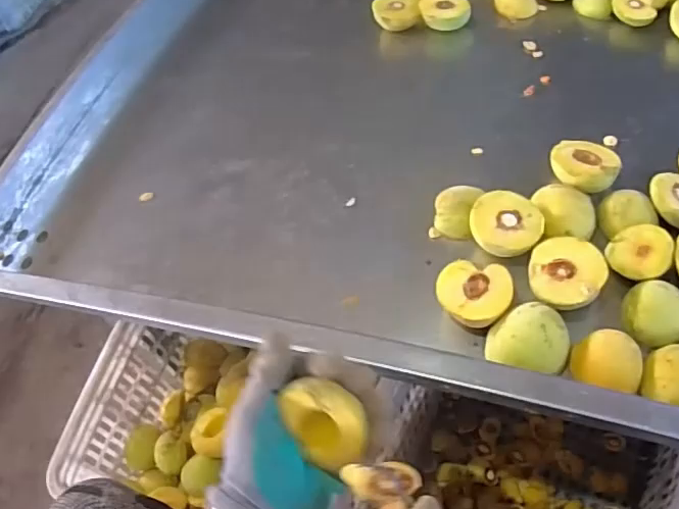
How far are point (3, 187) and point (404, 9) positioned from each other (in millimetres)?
584

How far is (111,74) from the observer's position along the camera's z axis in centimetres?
92.9

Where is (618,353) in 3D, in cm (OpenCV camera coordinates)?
(22.0, 6.9, 45.6)

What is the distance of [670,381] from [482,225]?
0.694 ft

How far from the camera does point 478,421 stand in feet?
2.79

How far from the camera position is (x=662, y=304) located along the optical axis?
0.47 metres

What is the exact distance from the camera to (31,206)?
78.4cm

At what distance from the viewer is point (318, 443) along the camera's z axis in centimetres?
39.2

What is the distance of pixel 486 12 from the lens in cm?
83.2

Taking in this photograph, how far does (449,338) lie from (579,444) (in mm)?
420

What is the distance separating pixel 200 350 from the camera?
2.845 feet

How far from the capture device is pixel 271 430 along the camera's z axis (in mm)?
382

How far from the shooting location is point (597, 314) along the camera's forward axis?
1.730 feet

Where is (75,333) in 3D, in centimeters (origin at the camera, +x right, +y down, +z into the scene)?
(-52.2, 13.7, 116.2)

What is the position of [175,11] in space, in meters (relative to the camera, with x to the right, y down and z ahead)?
(-0.278, -0.443, 1.024)

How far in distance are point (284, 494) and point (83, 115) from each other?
0.72 meters
